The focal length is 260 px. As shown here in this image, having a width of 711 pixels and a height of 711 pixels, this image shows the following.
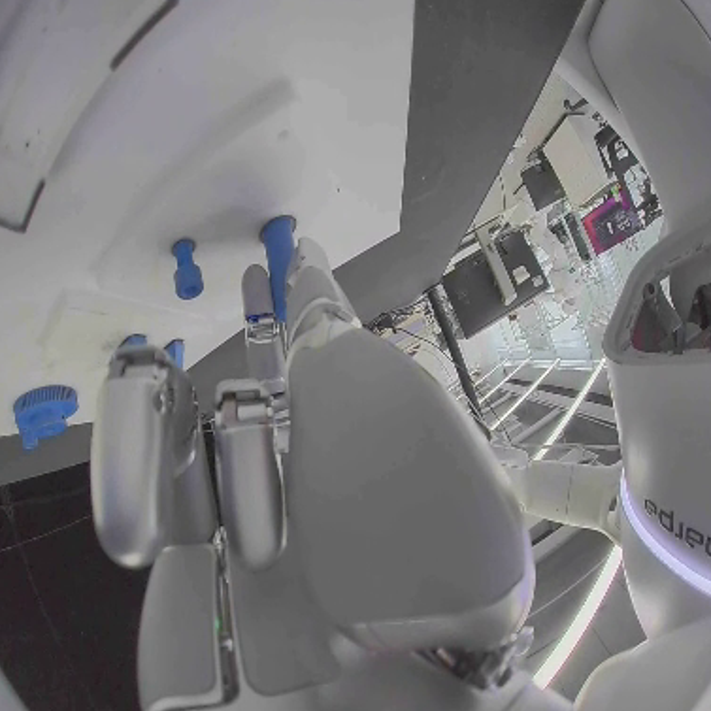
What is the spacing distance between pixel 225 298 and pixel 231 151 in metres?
0.106

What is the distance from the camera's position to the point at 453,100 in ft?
0.357

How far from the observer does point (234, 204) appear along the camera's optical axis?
10.0 centimetres

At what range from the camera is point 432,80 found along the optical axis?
0.092 m

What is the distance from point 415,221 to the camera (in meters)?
0.236

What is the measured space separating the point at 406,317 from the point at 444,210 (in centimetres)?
46.3

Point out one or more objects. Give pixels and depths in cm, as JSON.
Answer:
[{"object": "blue peg", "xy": [276, 249], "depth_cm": 12.1}]

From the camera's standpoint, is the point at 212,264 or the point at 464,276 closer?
the point at 212,264

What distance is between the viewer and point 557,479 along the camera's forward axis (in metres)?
0.327

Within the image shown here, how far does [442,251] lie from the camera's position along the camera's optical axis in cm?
37.2

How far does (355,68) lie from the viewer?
0.072 m

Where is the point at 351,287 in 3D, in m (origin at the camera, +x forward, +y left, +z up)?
(0.322, 0.005, 0.070)

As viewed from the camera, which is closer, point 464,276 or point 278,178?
point 278,178

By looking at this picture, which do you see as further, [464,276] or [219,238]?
[464,276]

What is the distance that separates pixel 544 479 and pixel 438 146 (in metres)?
0.443

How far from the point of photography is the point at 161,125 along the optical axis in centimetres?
5.3

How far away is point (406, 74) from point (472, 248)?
1.440 metres

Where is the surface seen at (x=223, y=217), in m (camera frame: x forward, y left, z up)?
(0.103, 0.061, 0.051)
